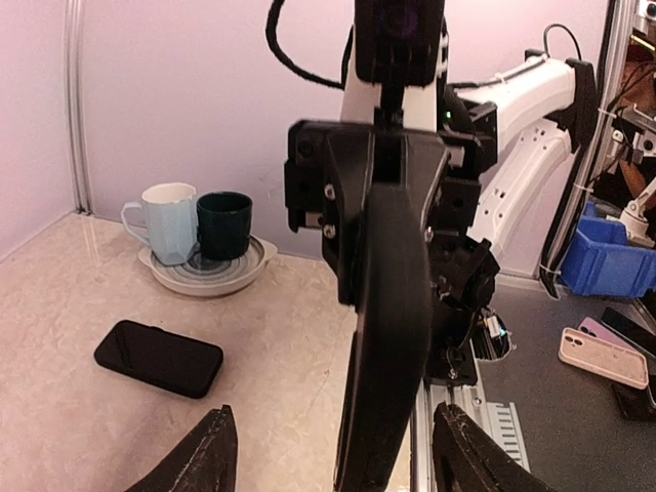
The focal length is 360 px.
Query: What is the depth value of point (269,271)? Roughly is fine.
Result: Approximately 57 centimeters
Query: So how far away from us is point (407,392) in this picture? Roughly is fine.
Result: Approximately 6 centimeters
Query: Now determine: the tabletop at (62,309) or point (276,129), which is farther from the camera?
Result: Point (276,129)
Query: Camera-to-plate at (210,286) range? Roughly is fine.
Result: Approximately 48 centimeters
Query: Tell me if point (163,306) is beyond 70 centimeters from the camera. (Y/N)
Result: N
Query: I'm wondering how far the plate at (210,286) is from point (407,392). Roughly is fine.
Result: Approximately 45 centimeters
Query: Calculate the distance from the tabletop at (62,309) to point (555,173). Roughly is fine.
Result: Approximately 83 centimeters
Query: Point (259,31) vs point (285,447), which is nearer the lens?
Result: Point (285,447)
